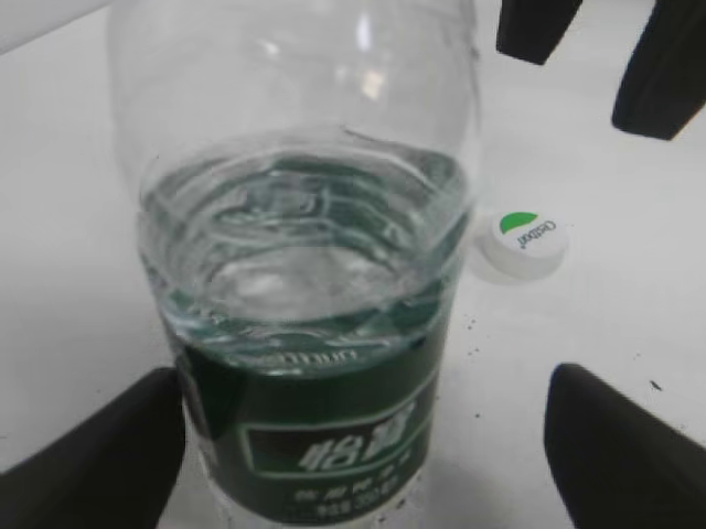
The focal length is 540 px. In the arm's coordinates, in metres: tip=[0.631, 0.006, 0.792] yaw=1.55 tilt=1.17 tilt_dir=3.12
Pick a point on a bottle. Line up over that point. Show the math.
Bottle: at (298, 135)
Where the gripper would land: (362, 494)
Gap right in the picture ≈ -0.034 m
Gap up in the picture ≈ 0.197 m
Picture right, in the arm's axes = (cos(yaw), sin(yaw)) = (cos(1.55), sin(1.55)) = (0.021, 1.000)
Picture up, in the arm's axes = (-sin(yaw), cos(yaw)) = (-1.000, 0.021)
Move = gap right × picture right + gap up × picture up = -0.034 × (0.021, 1.000) + 0.197 × (-1.000, 0.021) = (-0.198, -0.030) m
New position = tip + move = (0.631, 0.006) + (-0.198, -0.030) = (0.433, -0.024) m
Distance to move = √((-0.198)² + (-0.030)²) = 0.200 m
Lined up before moving (within 0.02 m)? 0.200 ≥ 0.02, so no
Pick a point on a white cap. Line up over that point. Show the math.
White cap: at (525, 245)
Where the gripper would land: (362, 494)
Gap right in the picture ≈ 0.065 m
Gap up in the picture ≈ 0.093 m
Picture right, in the arm's axes = (cos(yaw), sin(yaw)) = (cos(1.55), sin(1.55)) = (0.021, 1.000)
Picture up, in the arm's axes = (-sin(yaw), cos(yaw)) = (-1.000, 0.021)
Move = gap right × picture right + gap up × picture up = 0.065 × (0.021, 1.000) + 0.093 × (-1.000, 0.021) = (-0.092, 0.067) m
New position = tip + move = (0.631, 0.006) + (-0.092, 0.067) = (0.539, 0.073) m
Distance to move = √((-0.092)² + 0.067²) = 0.114 m
Lined up before moving (within 0.02 m)? 0.114 ≥ 0.02, so no
